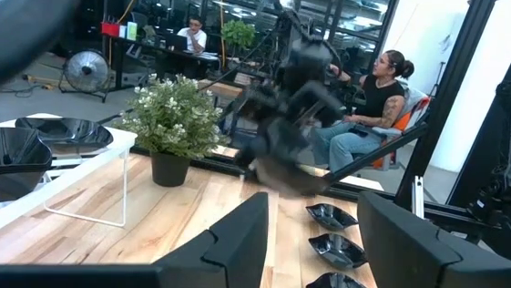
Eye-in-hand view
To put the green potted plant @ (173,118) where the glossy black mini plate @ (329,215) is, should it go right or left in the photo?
Right.
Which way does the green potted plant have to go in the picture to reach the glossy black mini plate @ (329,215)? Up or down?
Down.
